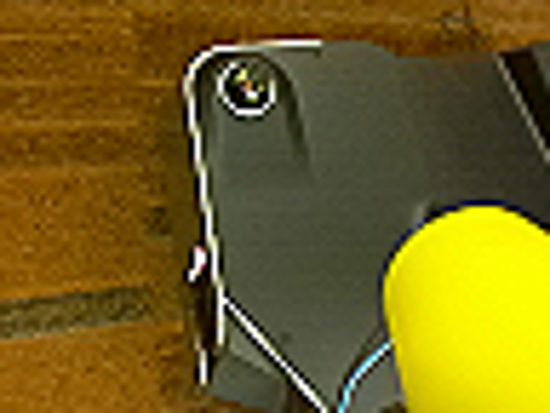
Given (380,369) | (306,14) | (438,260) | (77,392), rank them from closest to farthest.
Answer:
1. (438,260)
2. (380,369)
3. (77,392)
4. (306,14)

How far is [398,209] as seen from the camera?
484mm

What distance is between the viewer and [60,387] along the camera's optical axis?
2.187ft

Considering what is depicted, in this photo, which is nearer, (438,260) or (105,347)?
(438,260)

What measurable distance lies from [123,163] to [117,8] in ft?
0.770

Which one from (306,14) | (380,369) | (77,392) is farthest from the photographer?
(306,14)

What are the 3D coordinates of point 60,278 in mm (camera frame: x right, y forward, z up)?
(-269, 693, -91)

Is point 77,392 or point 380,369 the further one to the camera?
point 77,392

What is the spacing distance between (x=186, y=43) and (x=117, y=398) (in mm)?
503

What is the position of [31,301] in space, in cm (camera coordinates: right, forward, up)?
(-29.8, 68.1, -11.7)

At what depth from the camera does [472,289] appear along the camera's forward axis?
0.124 meters

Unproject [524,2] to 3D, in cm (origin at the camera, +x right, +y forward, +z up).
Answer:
(49.0, 97.6, 40.2)

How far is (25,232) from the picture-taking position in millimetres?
697

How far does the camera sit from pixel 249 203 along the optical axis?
0.461 metres

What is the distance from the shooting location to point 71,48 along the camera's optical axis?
0.759 metres

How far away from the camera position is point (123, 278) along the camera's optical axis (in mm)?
706

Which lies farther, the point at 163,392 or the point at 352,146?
the point at 163,392

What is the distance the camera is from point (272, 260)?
444 mm

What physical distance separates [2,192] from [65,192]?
0.072 meters

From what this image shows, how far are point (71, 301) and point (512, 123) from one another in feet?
1.920

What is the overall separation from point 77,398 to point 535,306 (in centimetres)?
66.8

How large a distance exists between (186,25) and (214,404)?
0.544 m

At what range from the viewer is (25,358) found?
66.7 centimetres
